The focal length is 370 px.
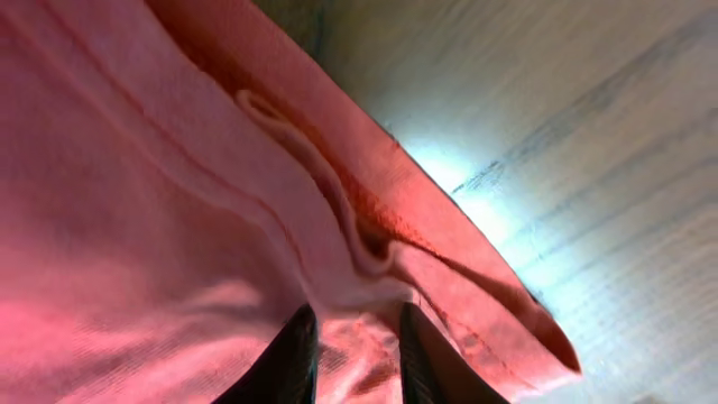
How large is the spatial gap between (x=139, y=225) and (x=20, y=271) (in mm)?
29

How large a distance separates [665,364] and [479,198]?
0.403 ft

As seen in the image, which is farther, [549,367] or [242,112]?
[549,367]

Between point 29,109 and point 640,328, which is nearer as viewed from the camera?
point 29,109

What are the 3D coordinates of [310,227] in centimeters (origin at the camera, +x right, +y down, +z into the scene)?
(-1.0, 0.6, 8.1)

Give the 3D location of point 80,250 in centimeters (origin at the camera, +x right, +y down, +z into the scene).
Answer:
(-6.2, 1.1, 8.1)

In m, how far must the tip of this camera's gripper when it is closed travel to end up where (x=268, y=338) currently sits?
0.024

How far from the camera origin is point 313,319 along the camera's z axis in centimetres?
8.8

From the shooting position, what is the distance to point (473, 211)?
0.093 m

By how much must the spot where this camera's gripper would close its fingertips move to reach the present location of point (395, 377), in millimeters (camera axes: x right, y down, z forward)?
(12, 19, 15)

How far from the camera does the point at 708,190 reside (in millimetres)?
98

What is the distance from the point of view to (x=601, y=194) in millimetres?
94

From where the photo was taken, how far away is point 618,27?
7.3 cm

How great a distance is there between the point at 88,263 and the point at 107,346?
1.09 inches

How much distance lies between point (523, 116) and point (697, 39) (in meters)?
0.038

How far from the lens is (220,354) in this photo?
10.2 centimetres

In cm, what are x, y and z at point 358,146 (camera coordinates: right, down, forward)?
(0.1, -1.2, 7.8)

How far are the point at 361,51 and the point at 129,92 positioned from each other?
1.71 inches

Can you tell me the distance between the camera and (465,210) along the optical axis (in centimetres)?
9.2

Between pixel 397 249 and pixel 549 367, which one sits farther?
pixel 549 367

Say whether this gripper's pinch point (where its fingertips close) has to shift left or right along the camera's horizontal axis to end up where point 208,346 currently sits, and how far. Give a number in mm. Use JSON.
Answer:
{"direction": "left", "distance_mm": 41}

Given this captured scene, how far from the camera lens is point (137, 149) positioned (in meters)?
0.071

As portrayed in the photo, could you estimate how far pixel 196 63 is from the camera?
0.066 m

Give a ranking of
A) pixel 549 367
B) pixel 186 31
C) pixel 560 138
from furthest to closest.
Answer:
pixel 549 367 → pixel 560 138 → pixel 186 31

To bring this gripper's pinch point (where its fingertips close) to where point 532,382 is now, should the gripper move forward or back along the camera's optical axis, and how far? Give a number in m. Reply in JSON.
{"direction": "forward", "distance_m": 0.020}

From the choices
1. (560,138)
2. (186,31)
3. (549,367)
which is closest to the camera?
(186,31)

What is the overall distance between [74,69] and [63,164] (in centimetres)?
2.0
